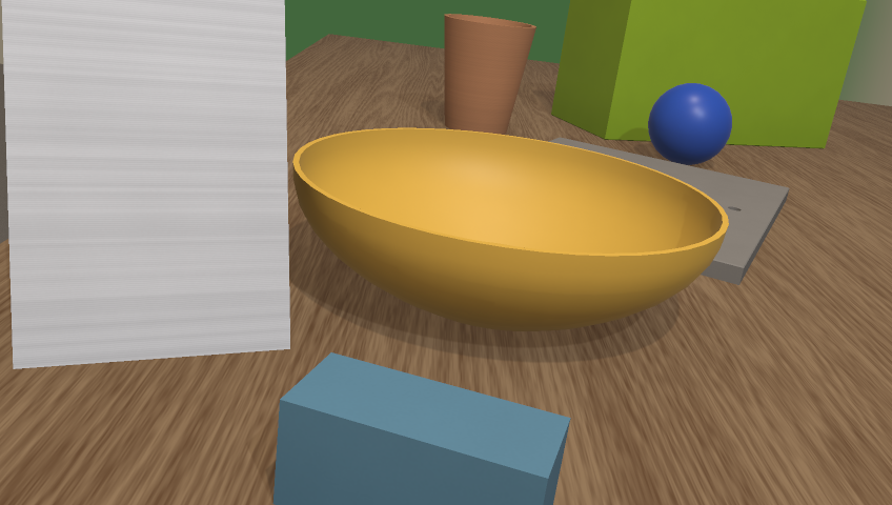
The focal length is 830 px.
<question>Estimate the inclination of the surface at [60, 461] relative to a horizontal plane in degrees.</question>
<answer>0°</answer>
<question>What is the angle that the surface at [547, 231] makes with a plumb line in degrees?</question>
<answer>56°</answer>
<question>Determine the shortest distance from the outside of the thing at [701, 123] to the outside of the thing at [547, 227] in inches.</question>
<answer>8.2 inches</answer>
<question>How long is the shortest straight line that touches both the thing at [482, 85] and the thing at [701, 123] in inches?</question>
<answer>3.7 inches</answer>
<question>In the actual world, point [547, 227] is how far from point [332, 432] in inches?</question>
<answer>8.3 inches</answer>
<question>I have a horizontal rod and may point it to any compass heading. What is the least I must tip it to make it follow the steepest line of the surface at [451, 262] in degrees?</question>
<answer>75°</answer>
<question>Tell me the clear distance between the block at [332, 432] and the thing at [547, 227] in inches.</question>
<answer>2.0 inches</answer>
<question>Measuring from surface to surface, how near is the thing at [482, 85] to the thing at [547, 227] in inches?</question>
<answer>8.0 inches</answer>
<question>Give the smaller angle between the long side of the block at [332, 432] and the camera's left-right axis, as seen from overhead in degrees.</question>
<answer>18°</answer>
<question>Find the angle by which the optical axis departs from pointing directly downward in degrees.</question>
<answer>70°</answer>
